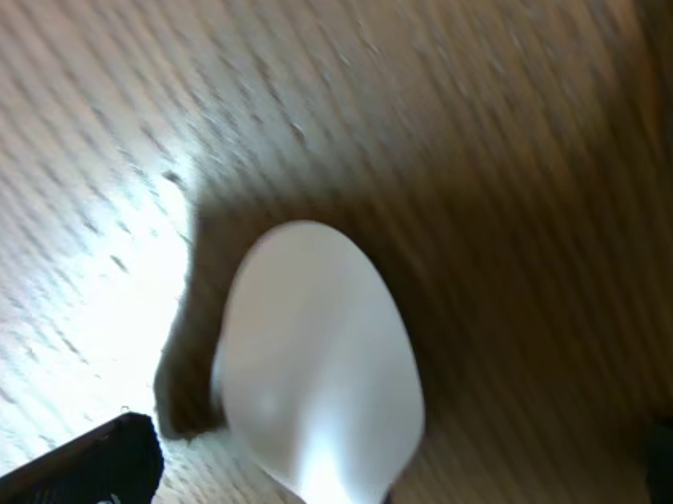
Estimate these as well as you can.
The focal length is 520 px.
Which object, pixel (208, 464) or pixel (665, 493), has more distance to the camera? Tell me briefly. That would be pixel (208, 464).
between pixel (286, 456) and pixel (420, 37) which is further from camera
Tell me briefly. Pixel (286, 456) is further away.
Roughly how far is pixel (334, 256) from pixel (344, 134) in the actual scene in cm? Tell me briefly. My estimate is 1.9 cm.
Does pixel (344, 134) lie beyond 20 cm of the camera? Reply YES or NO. NO
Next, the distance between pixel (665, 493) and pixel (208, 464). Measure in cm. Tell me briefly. It's about 8.5 cm.
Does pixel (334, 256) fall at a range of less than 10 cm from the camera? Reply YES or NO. YES
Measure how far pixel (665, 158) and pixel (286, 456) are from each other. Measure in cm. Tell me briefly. I get 8.3 cm.
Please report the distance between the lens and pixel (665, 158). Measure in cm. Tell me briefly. The camera is 7.5 cm from pixel (665, 158).
